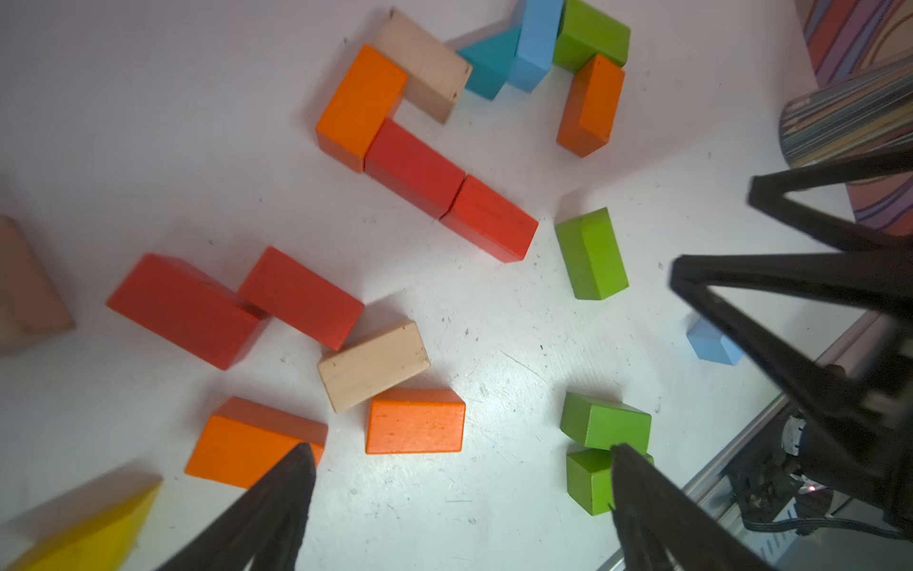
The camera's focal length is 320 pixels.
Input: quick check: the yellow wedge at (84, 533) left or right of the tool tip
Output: left
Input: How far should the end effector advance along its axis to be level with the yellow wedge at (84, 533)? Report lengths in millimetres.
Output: 19 millimetres
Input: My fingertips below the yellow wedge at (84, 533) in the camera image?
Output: no
